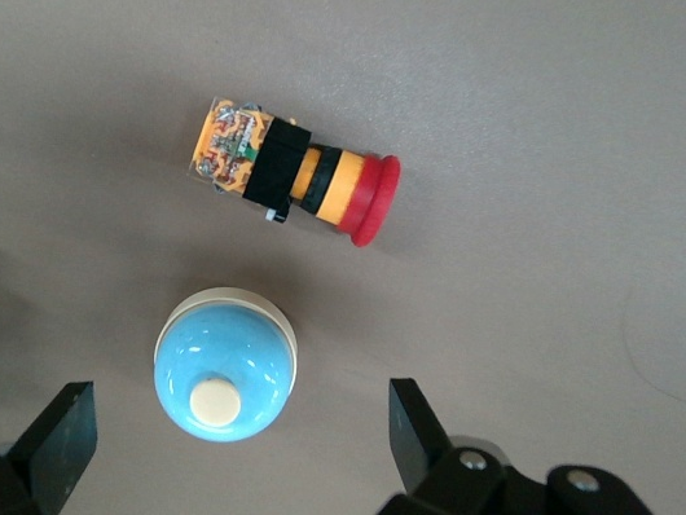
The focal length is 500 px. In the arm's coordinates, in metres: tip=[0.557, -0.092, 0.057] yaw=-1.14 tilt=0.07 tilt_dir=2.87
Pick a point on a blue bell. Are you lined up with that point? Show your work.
Blue bell: pixel (225, 366)
Going straight down, the gripper lands at: (250, 342)
Error right in the image: about -0.009 m
Error up in the image: about -0.008 m
Image right, in the arm's axes = (cos(yaw), sin(yaw)) = (cos(-1.14), sin(-1.14)) = (0.418, -0.909)
Image up, in the arm's axes = (-sin(yaw), cos(yaw)) = (0.909, 0.418)
Move = error right * image right + error up * image up = -0.009 * (0.418, -0.909) + (-0.008) * (0.909, 0.418) = (-0.011, 0.005) m
Goal = tip + move = (0.557, -0.092) + (-0.011, 0.005) = (0.546, -0.087) m
Length of the move = sqrt((-0.011)^2 + 0.005^2) = 0.012 m
Lined up (within 0.02 m)? 0.012 < 0.02, so yes
